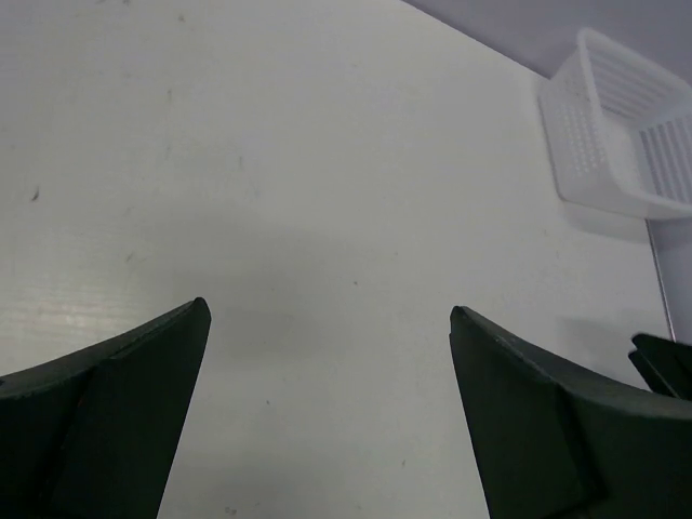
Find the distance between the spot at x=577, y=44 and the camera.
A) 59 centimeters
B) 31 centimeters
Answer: A) 59 centimeters
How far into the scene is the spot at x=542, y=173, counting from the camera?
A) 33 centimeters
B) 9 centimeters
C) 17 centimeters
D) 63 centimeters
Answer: D) 63 centimeters
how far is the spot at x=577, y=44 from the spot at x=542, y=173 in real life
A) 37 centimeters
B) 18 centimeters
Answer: B) 18 centimeters
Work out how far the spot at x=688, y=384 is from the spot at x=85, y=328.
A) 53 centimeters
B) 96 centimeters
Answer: A) 53 centimeters
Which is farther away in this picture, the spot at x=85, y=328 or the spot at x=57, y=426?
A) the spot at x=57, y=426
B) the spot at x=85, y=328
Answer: B) the spot at x=85, y=328
